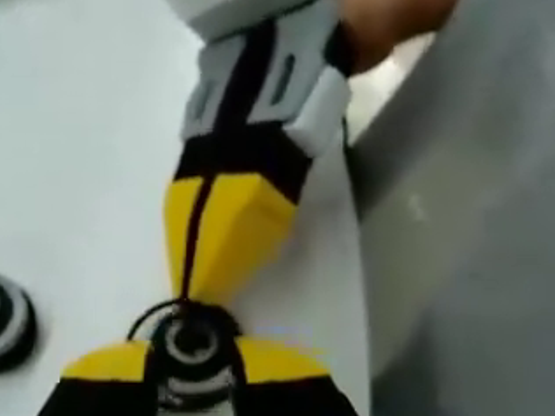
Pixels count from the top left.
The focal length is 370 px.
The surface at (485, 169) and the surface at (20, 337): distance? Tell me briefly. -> approx 239 mm
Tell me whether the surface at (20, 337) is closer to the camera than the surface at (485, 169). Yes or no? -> yes
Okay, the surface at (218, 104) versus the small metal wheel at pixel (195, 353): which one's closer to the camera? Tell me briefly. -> the small metal wheel at pixel (195, 353)
